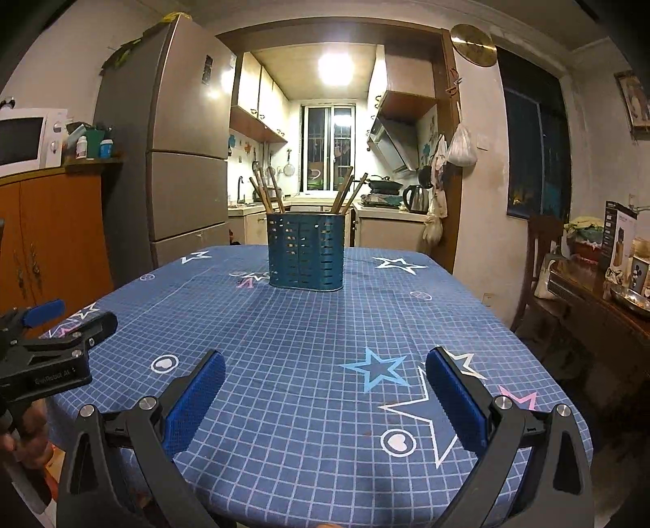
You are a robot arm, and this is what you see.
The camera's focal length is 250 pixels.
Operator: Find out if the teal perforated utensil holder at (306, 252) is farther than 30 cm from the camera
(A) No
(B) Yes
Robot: (B)
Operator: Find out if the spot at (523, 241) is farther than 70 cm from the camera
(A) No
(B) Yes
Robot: (B)
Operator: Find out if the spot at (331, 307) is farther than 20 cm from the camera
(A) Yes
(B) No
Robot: (A)
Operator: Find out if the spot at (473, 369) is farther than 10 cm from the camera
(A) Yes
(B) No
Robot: (A)
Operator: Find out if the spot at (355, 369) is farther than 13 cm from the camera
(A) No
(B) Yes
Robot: (B)
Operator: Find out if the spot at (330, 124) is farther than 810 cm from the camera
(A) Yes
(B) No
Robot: (B)
